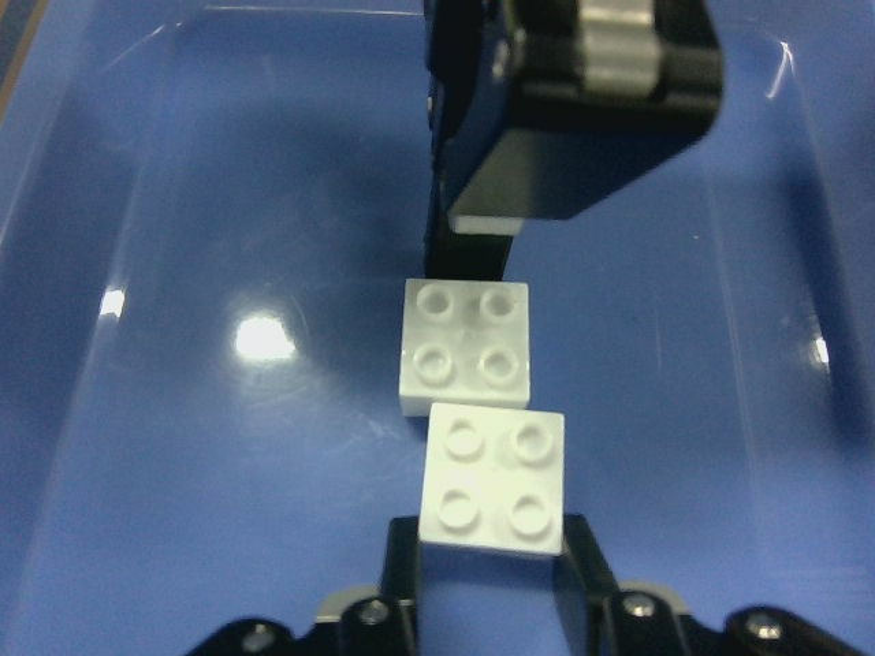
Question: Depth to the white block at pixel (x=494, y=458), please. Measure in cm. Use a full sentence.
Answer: The white block at pixel (x=494, y=458) lies at roughly 14.5 centimetres from the camera.

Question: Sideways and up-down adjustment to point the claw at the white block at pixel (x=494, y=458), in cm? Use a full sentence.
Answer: Before approaching the white block at pixel (x=494, y=458), the arm must first move 0.0 centimetres right and 3.0 centimetres up.

